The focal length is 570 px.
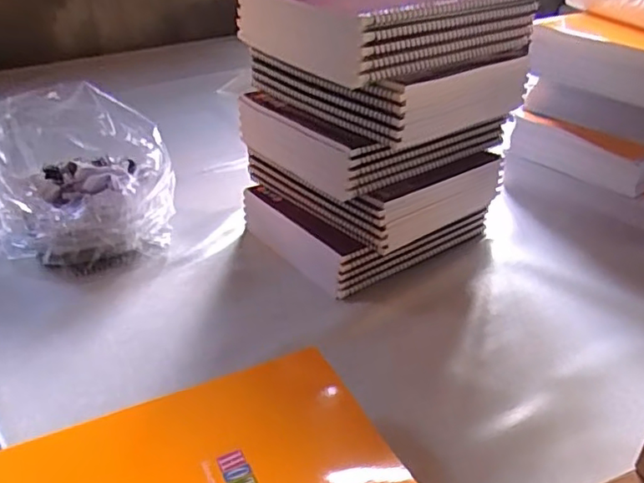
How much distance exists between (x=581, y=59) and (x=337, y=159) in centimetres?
37.2

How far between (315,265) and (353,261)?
0.059 meters

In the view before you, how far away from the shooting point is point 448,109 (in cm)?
55.8

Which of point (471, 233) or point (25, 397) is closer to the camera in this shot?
point (25, 397)

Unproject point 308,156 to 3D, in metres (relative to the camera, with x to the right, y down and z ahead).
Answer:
(-0.013, -0.088, 0.611)

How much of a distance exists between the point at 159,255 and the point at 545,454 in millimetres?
478

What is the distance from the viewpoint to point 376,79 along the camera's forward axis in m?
0.523

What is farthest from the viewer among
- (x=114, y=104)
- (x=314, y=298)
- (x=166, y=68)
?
(x=166, y=68)

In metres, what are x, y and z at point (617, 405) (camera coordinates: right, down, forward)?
(0.265, 0.147, 0.486)

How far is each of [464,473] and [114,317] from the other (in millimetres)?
384

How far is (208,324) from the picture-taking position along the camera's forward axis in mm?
608

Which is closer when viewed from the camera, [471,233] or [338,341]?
[338,341]

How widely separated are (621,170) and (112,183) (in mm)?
611

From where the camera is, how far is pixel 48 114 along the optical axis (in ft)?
2.358

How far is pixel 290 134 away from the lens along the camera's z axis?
621 millimetres

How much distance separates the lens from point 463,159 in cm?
66.1

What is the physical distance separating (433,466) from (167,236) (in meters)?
0.418

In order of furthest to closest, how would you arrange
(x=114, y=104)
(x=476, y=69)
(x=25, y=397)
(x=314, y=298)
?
(x=114, y=104)
(x=314, y=298)
(x=476, y=69)
(x=25, y=397)

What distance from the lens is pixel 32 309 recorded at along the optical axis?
63.0 centimetres

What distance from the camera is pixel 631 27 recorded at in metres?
0.706

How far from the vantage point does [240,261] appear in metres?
0.703

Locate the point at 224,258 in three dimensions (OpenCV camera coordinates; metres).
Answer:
(-0.116, 0.021, 0.707)
